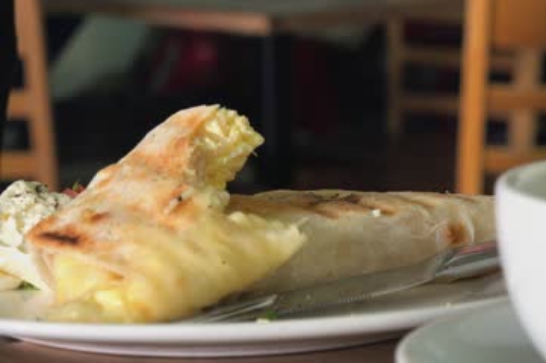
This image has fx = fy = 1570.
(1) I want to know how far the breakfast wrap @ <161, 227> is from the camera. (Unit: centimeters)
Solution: 68.4 centimeters
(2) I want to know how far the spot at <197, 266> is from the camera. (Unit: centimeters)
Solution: 67.7 centimeters
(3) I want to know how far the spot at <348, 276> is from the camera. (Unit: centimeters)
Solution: 74.0 centimeters
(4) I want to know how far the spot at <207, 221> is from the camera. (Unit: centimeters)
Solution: 69.1 centimeters
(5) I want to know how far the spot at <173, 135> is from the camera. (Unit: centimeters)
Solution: 73.6 centimeters
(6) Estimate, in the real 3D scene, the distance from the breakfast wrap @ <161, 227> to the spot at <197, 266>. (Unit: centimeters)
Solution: 2.4 centimeters
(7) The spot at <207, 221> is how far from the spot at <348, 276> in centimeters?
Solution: 8.4 centimeters
